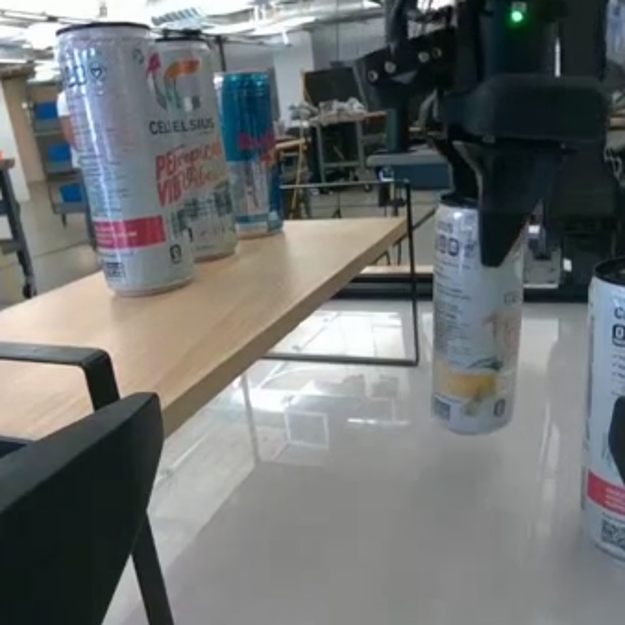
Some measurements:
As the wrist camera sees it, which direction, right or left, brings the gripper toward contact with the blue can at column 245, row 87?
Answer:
left
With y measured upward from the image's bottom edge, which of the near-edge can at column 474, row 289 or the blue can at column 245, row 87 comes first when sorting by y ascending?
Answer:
the near-edge can
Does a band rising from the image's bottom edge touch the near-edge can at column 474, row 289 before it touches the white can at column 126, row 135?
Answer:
yes
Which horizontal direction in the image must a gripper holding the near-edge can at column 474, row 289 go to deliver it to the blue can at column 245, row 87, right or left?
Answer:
left
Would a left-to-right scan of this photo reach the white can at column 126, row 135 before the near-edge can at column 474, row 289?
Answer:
yes
